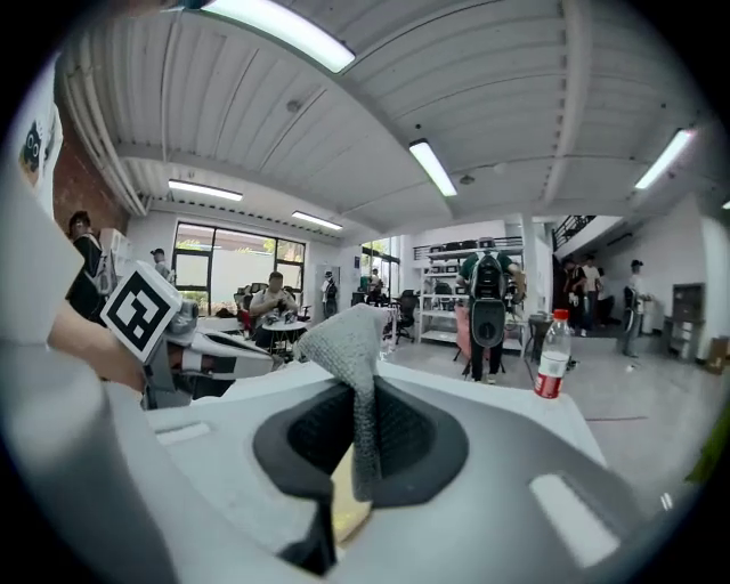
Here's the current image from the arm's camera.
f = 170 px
Question: the surface at [277, 211] further from lens than the surface at [480, 243]
(Y/N)
Answer: Y

Question: Range to the surface at [493, 243] in meters?
Answer: In camera coordinates, the surface at [493, 243] has a depth of 2.82 meters.

Question: How long would a straight line from the surface at [397, 230] to the surface at [274, 168] be in meters?
Answer: The estimated distance from the surface at [274, 168] to the surface at [397, 230] is 3.35 meters.

Question: Work out how far the surface at [349, 203] is from the camera's viewpoint. I need it in meters.
Answer: In this image, the depth of the surface at [349, 203] is roughly 3.42 meters.

